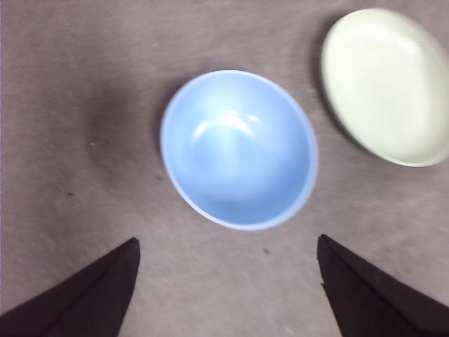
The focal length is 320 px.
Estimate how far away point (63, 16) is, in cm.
29.9
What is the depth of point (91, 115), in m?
0.287
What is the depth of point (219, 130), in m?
0.309
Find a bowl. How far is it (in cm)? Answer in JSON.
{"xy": [238, 149], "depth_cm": 31.3}
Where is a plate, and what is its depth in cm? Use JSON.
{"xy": [385, 84], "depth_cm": 40.3}
